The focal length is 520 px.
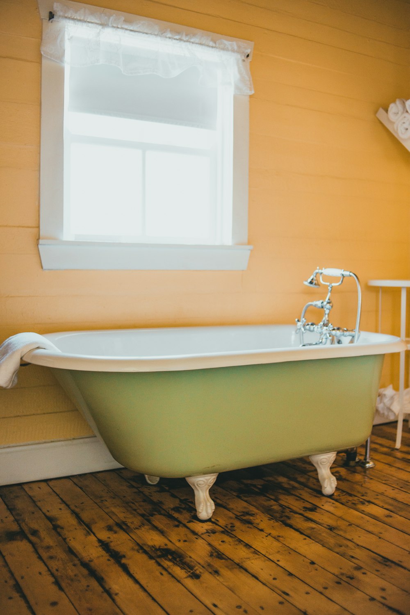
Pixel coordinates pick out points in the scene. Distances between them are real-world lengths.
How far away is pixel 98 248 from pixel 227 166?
0.84 m

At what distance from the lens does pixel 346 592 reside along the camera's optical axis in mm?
1453

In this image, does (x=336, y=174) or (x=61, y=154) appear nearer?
(x=61, y=154)

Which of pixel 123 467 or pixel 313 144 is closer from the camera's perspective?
pixel 123 467

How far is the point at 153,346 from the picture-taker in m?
2.39

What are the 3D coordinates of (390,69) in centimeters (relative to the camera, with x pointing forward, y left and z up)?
(323, -115, 147)

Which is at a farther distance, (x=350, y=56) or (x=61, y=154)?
(x=350, y=56)

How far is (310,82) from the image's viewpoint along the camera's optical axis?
9.66ft

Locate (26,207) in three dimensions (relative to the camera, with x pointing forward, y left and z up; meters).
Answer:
(2.27, 0.78, 0.44)

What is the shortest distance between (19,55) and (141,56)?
0.57 m

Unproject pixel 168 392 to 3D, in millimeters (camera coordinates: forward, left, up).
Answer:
(1723, 120, -281)

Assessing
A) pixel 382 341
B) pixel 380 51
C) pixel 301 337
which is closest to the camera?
pixel 382 341

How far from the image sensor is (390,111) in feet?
10.0

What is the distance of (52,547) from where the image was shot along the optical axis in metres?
1.70

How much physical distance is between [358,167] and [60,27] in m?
1.82

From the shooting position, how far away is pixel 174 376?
1.71m

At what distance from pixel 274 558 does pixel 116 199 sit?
174 centimetres

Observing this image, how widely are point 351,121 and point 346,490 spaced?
6.88 feet

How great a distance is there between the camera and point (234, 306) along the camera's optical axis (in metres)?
2.76

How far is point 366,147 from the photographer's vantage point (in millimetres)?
3160

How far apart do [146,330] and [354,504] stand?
1.14m

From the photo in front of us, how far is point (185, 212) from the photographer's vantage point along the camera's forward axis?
2.72 metres

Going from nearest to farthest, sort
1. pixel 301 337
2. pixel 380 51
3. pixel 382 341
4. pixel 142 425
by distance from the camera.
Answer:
1. pixel 142 425
2. pixel 382 341
3. pixel 301 337
4. pixel 380 51
